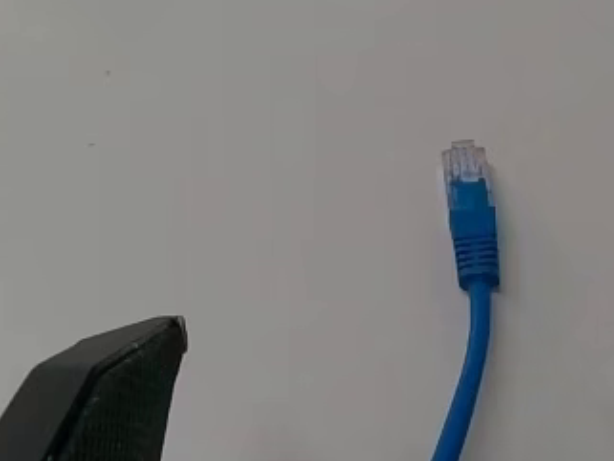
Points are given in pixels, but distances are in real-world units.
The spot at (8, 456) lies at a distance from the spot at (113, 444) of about 1.2 cm.
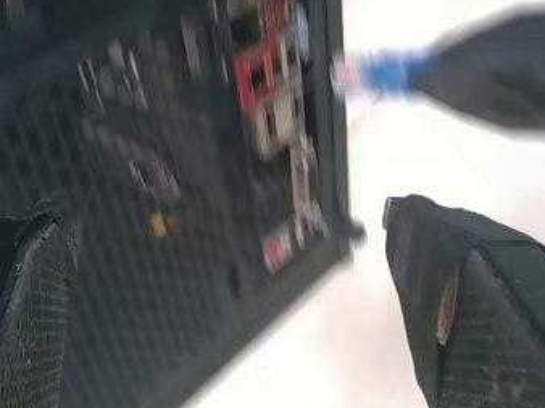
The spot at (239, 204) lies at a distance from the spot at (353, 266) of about 10.4 cm.
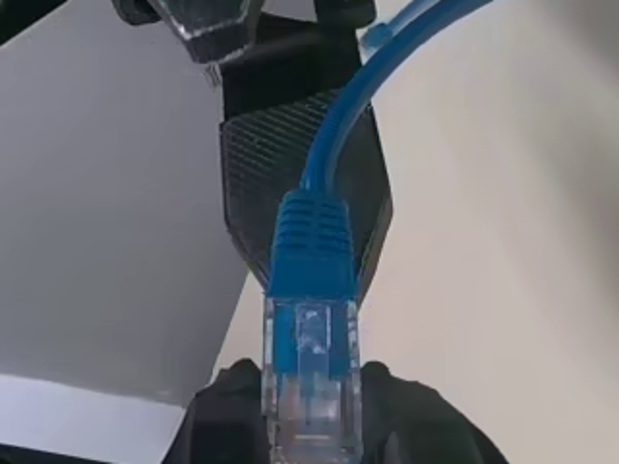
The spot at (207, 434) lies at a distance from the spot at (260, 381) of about 1.4 cm.
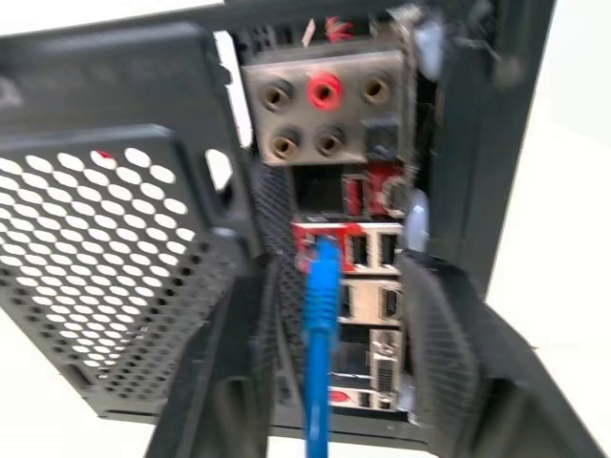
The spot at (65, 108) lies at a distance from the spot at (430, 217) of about 9.6 cm.
